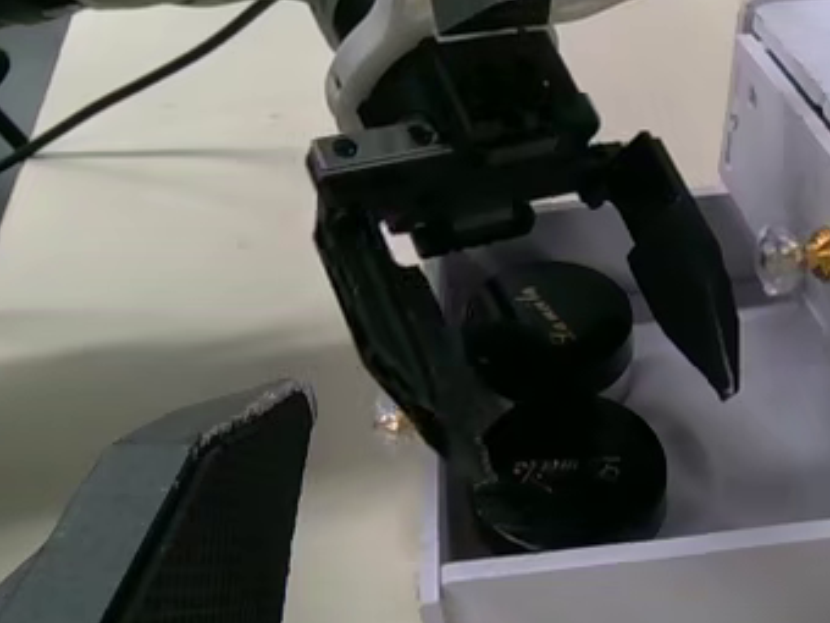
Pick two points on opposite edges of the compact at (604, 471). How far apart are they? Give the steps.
Physical span ≈ 4.4 cm
Opposite edges: (497, 480), (665, 466)
Span in the image = sqrt((665 - 497)^2 + (480 - 466)^2) = 169 px
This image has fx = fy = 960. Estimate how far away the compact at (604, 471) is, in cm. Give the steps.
Depth = focal length * physical span / span in the image = 960 * 4.4 / 169 = 25.0 cm
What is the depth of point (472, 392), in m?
0.228
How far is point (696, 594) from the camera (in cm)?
22.4
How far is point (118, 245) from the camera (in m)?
0.393
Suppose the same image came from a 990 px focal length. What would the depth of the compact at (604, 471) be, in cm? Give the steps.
Depth = focal length * physical span / span in the image = 990 * 4.4 / 169 = 25.8 cm
